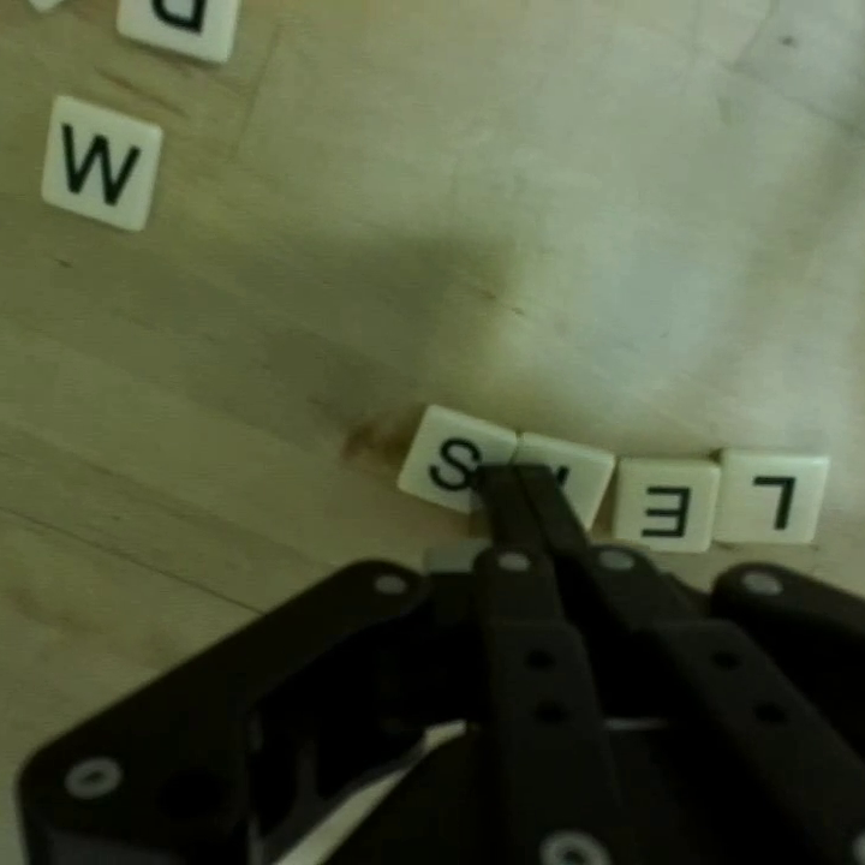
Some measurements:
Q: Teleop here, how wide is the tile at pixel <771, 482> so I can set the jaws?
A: roughly 19 mm
